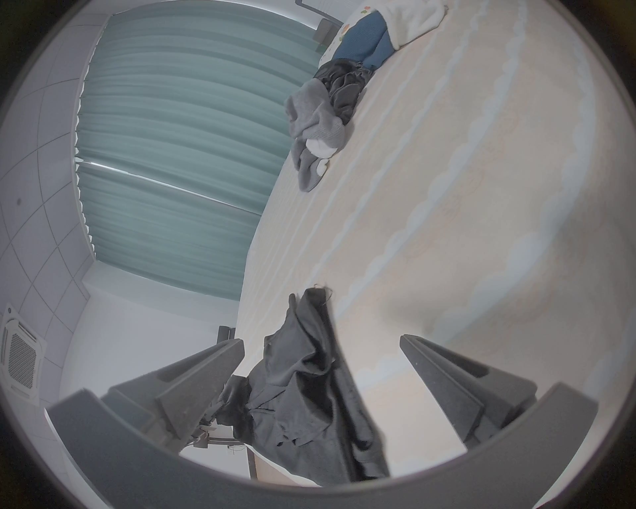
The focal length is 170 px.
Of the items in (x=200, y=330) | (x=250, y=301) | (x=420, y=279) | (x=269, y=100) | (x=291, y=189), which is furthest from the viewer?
(x=200, y=330)

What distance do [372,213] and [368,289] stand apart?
0.08 meters

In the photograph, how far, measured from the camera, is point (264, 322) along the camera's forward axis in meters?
0.43

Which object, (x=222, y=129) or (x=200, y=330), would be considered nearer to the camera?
(x=222, y=129)

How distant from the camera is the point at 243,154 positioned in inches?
50.03

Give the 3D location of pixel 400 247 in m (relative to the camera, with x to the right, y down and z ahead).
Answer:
(0.066, -0.006, 0.129)

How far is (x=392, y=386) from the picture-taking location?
0.10 meters

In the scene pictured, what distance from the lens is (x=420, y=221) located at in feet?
0.38

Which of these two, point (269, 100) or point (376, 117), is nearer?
point (376, 117)

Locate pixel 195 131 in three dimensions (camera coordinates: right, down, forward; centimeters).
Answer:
(-100.9, -101.0, 103.0)

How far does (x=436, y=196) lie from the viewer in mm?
108

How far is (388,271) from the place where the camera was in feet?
0.44

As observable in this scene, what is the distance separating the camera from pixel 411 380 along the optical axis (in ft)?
0.29

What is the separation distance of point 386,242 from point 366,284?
42mm

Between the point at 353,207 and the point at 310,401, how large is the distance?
211 millimetres

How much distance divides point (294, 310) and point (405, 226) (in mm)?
186

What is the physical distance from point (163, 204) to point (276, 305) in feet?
6.17

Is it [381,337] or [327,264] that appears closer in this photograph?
[381,337]

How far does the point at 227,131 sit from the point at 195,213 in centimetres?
87.7

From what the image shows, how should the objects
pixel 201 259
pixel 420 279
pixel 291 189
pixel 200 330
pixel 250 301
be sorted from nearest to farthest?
pixel 420 279 → pixel 291 189 → pixel 250 301 → pixel 201 259 → pixel 200 330

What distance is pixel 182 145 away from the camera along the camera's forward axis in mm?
1065

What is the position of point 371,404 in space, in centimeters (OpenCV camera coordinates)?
(4.2, 11.7, 10.5)

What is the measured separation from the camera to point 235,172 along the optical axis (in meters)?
1.35
